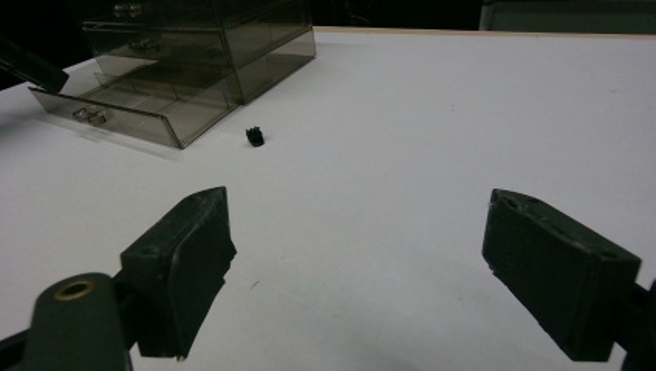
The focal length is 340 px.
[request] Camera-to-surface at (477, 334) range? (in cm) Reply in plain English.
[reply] Depth: 13.0 centimeters.
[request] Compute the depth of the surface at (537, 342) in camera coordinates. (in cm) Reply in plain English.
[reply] Roughly 12.5 centimeters.
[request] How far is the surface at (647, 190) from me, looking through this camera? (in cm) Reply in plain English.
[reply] Roughly 17.5 centimeters.
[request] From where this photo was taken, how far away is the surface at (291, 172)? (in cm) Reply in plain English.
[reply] Estimated at 22.8 centimeters.
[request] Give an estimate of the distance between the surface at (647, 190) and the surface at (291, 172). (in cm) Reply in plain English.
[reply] It's about 19.9 centimeters.
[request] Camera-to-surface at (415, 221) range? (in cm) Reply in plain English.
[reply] Close to 17.9 centimeters.
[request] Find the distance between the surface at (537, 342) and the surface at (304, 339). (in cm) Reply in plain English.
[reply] 8.9 centimeters or so.
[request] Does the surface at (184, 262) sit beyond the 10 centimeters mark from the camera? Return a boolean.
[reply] False
